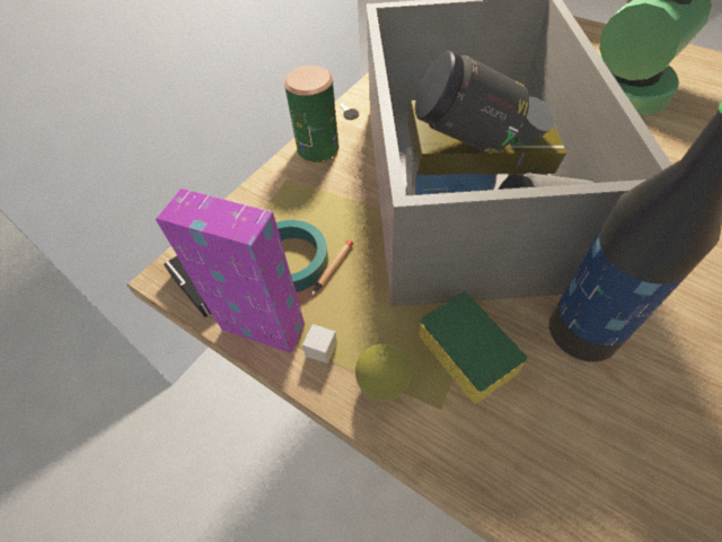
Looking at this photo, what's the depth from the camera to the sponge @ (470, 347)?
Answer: 46.6 centimeters
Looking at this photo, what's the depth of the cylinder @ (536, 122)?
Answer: 51.5 centimeters
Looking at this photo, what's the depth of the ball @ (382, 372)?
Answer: 43.8 centimeters
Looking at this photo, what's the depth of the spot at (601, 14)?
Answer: 234.1 centimeters
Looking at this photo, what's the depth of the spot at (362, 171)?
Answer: 68.2 centimeters
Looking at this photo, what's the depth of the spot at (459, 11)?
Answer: 63.1 centimeters
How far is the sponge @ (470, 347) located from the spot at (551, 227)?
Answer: 14.1 centimeters
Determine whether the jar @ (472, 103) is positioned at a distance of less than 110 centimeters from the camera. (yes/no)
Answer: Yes
